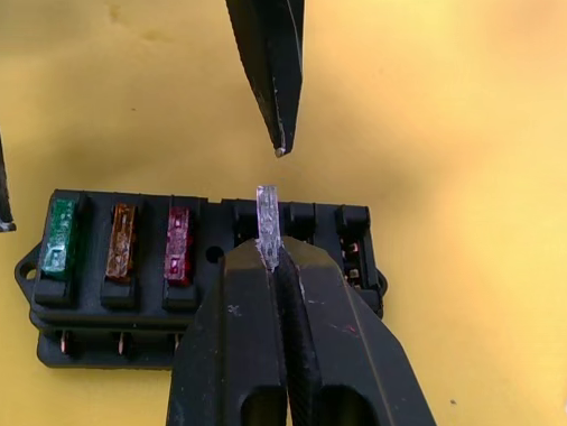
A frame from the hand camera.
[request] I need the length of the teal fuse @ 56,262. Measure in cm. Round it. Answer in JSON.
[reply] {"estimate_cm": 2}
